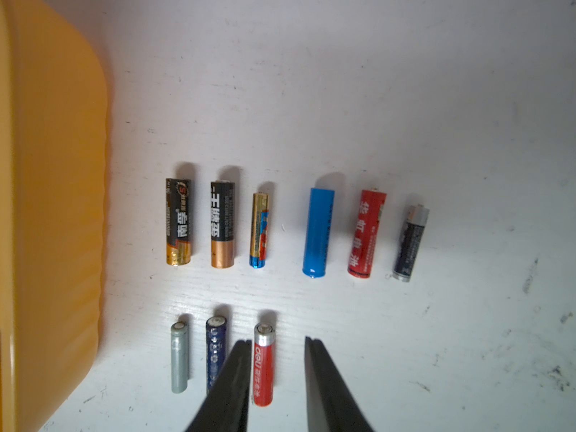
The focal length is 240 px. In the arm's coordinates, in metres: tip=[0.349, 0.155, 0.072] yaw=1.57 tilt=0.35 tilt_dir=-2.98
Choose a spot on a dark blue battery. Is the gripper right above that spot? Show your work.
Dark blue battery: at (321, 203)
Spot straight below the gripper: (280, 288)
Error right in the image ~ 0.023 m
Error up in the image ~ 0.052 m
Image right, in the arm's axes = (cos(yaw), sin(yaw)) = (cos(1.57), sin(1.57)) = (0.001, 1.000)
Image up, in the arm's axes = (-sin(yaw), cos(yaw)) = (-1.000, 0.001)
Move = error right * image right + error up * image up = 0.023 * (0.001, 1.000) + 0.052 * (-1.000, 0.001) = (-0.052, 0.023) m
Target = tip + move = (0.349, 0.155) + (-0.052, 0.023) = (0.297, 0.178) m
Distance to move = sqrt((-0.052)**2 + 0.023**2) = 0.057 m
Lined up (within 0.02 m)? 0.057 >= 0.02, so no
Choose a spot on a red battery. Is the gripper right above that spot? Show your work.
Red battery: at (372, 204)
Spot straight below the gripper: (280, 288)
Error right in the image ~ 0.050 m
Error up in the image ~ 0.051 m
Image right, in the arm's axes = (cos(yaw), sin(yaw)) = (cos(1.57), sin(1.57)) = (0.001, 1.000)
Image up, in the arm's axes = (-sin(yaw), cos(yaw)) = (-1.000, 0.001)
Move = error right * image right + error up * image up = 0.050 * (0.001, 1.000) + 0.051 * (-1.000, 0.001) = (-0.051, 0.050) m
Target = tip + move = (0.349, 0.155) + (-0.051, 0.050) = (0.298, 0.205) m
Distance to move = sqrt((-0.051)**2 + 0.050**2) = 0.071 m
Lined up (within 0.02 m)? 0.071 >= 0.02, so no
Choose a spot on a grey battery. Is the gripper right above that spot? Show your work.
Grey battery: at (412, 231)
Spot straight below the gripper: (280, 288)
Error right in the image ~ 0.075 m
Error up in the image ~ 0.037 m
Image right, in the arm's axes = (cos(yaw), sin(yaw)) = (cos(1.57), sin(1.57)) = (0.001, 1.000)
Image up, in the arm's axes = (-sin(yaw), cos(yaw)) = (-1.000, 0.001)
Move = error right * image right + error up * image up = 0.075 * (0.001, 1.000) + 0.037 * (-1.000, 0.001) = (-0.037, 0.075) m
Target = tip + move = (0.349, 0.155) + (-0.037, 0.075) = (0.312, 0.230) m
Distance to move = sqrt((-0.037)**2 + 0.075**2) = 0.084 m
Lined up (within 0.02 m)? 0.084 >= 0.02, so no
